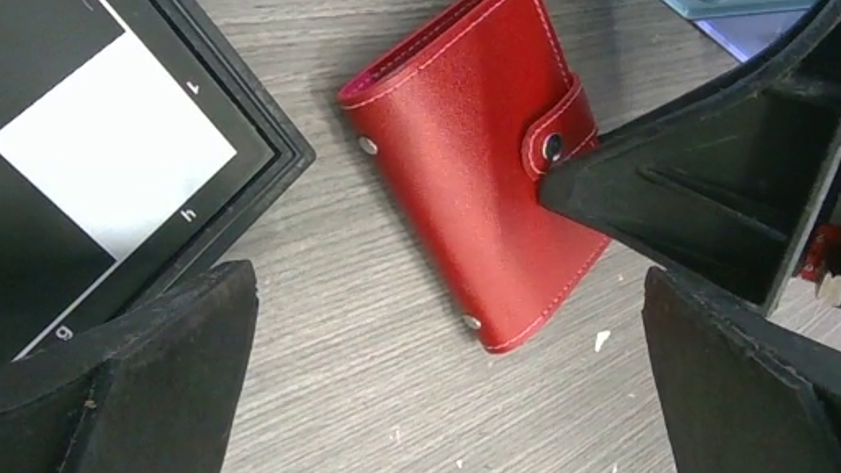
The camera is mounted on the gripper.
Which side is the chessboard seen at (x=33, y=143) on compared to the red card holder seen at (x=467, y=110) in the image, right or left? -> Left.
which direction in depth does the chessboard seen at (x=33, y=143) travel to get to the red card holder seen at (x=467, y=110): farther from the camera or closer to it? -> Farther.
